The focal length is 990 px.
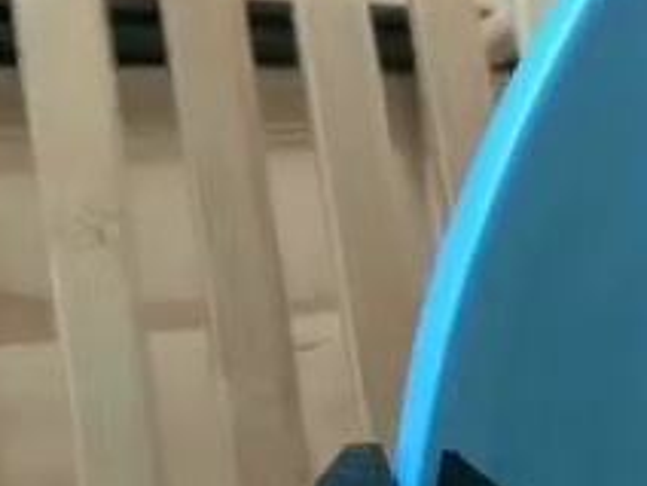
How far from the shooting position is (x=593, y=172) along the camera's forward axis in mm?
114

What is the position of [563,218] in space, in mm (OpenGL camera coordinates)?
(27, 3, -113)

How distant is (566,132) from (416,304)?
0.088 metres

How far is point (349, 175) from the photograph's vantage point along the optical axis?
0.639 ft

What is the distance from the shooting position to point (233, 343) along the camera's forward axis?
17.8 centimetres

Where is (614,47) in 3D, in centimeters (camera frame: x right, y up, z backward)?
(3.2, 2.1, -11.1)

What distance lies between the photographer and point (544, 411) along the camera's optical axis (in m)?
0.117

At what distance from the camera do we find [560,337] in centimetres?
11.6

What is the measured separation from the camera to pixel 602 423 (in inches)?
4.77

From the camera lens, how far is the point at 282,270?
0.607ft

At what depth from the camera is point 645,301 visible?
0.399 feet

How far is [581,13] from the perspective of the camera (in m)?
0.098

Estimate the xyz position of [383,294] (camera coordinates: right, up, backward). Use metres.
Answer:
(0.012, -0.010, -0.193)
